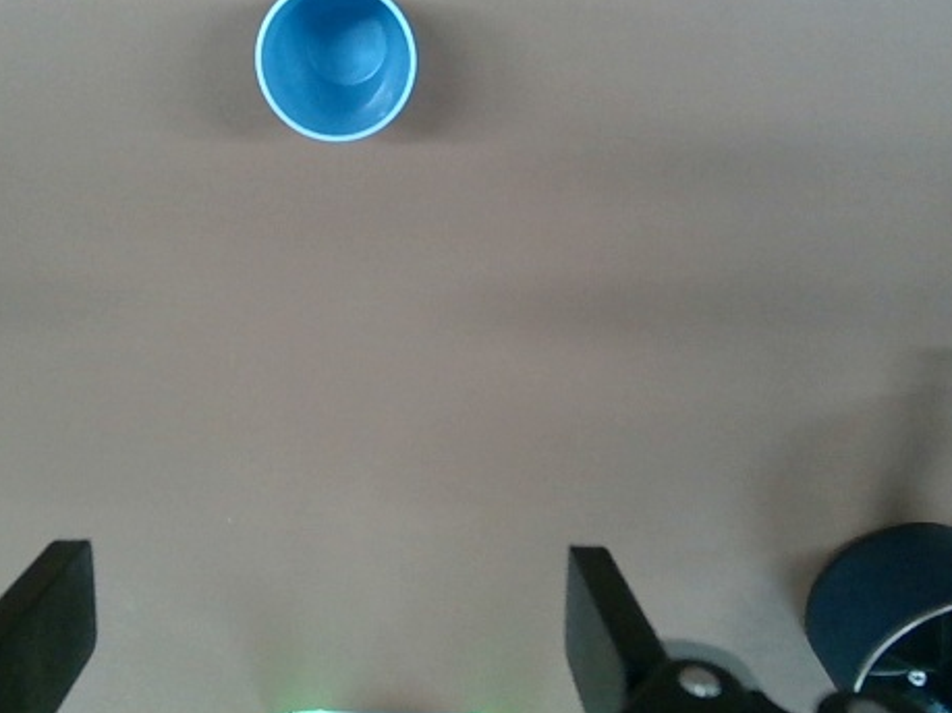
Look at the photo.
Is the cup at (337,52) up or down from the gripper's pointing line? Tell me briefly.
Move up.
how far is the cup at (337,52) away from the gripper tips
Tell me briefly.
About 37.7 cm from the cup at (337,52).
